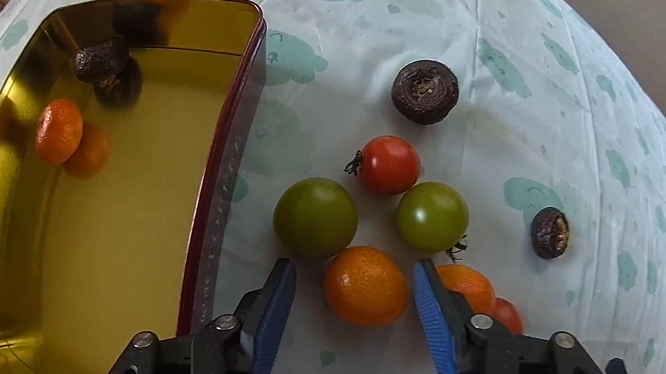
> Reading the image from its top edge downward, does the red tomato at column 390, row 164 come after the orange tangerine at column 365, row 285?
no
> Ranked by vertical place in the image, with rank 1 nearest the top edge, which of the red tomato at column 390, row 164 or the orange tangerine at column 365, row 285 has the lower-numbered rank?
the red tomato
